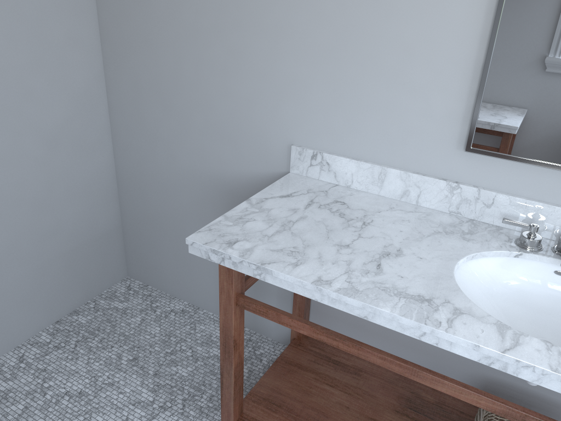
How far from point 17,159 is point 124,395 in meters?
1.05

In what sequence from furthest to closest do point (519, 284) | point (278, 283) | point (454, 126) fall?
1. point (454, 126)
2. point (519, 284)
3. point (278, 283)

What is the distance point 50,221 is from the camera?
2.18m

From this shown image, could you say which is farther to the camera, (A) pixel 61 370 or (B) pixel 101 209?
(B) pixel 101 209

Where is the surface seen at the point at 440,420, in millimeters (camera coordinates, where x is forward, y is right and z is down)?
(1736, 572, 749)

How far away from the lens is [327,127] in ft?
5.75

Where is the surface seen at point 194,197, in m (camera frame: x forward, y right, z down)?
(2.22, -0.40, -0.06)

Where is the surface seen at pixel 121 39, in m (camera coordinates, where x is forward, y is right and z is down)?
(2.09, -0.69, -0.74)

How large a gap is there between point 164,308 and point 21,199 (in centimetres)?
86

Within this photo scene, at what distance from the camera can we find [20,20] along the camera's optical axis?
72.0 inches

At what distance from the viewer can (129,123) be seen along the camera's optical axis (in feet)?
7.42

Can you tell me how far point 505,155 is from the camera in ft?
4.77

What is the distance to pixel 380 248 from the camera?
4.58ft

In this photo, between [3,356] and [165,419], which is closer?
[165,419]

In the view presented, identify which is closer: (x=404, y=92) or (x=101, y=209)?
(x=404, y=92)

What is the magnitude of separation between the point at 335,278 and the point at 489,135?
2.18 feet

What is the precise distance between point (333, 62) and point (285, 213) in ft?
1.78

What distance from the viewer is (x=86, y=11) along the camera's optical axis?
6.76 ft

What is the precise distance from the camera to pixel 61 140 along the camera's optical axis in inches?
83.3

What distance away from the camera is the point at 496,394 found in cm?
181

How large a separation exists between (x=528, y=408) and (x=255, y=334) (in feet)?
3.87

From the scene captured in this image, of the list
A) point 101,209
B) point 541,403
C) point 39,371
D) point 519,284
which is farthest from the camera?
point 101,209

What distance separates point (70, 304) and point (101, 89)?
106cm
